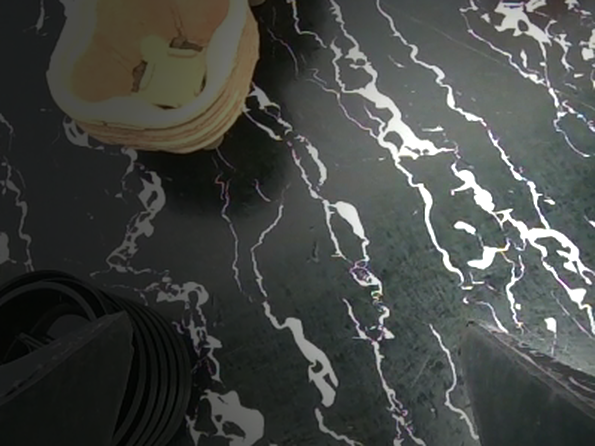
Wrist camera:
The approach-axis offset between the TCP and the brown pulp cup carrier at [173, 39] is 25.2 cm.
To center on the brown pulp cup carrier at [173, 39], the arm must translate left.
